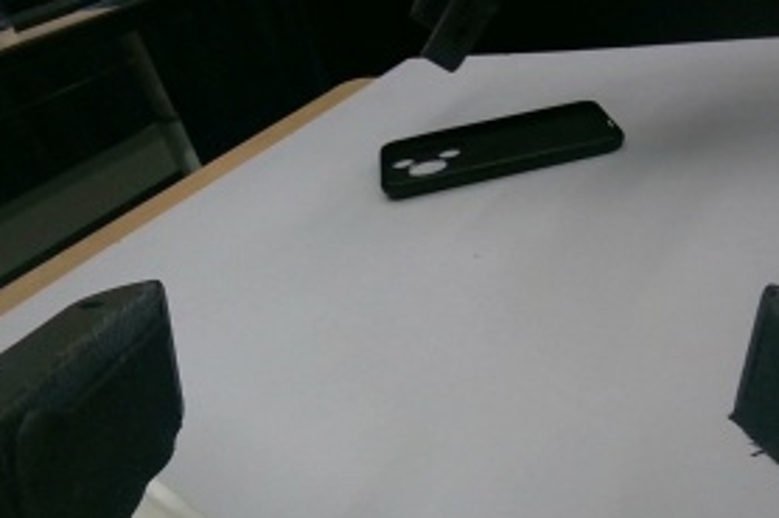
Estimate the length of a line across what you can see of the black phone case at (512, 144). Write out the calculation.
Real size ≈ 16.8 cm
Edges: (382, 173), (612, 122)
Apparent size = √((612 - 382)² + (173 - 122)²) = 236 px
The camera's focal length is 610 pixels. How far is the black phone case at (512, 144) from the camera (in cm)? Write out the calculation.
Depth = focal length · real size / apparent size = 610 · 16.8 / 236 = 43.4 cm
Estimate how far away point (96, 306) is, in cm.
8.1
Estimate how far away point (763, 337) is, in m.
0.084
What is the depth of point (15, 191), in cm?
168.0
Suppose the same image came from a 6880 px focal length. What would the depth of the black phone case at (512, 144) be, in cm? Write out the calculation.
Depth = focal length · real size / apparent size = 6880 · 16.8 / 236 = 489.8 cm
